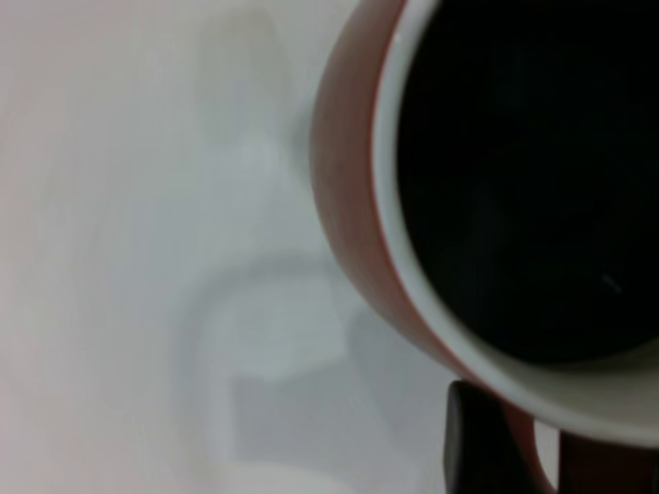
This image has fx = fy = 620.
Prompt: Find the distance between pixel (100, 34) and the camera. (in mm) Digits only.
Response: 179

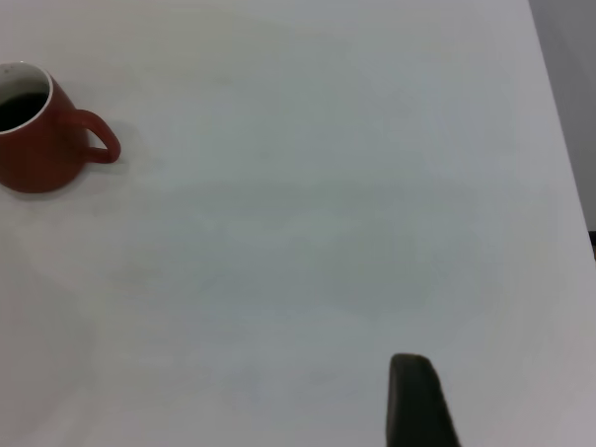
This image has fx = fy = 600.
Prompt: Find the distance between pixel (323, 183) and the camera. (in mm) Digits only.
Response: 577

